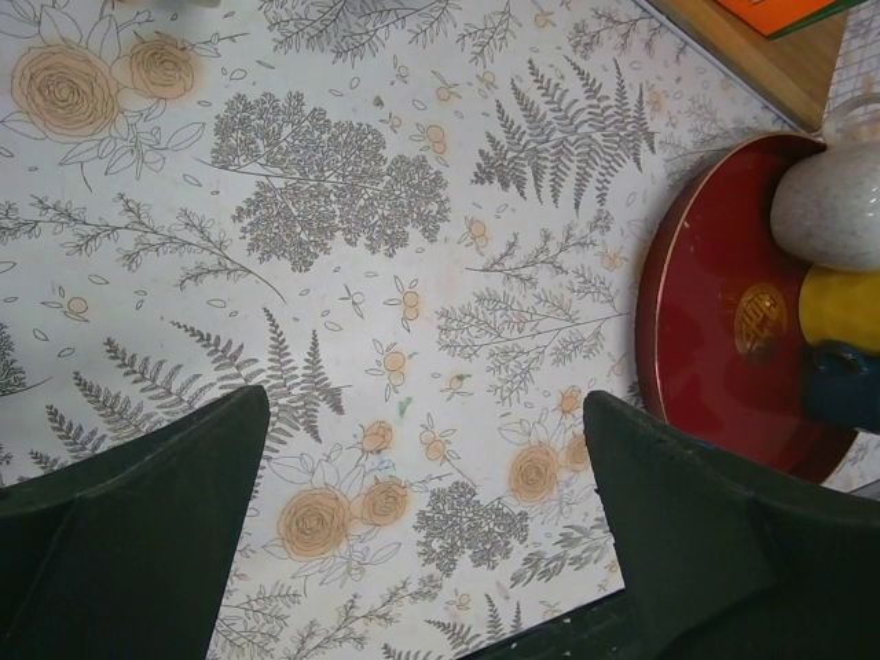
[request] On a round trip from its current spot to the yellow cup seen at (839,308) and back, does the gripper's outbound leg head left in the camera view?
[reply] No
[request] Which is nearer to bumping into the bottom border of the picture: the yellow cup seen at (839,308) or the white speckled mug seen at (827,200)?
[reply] The yellow cup
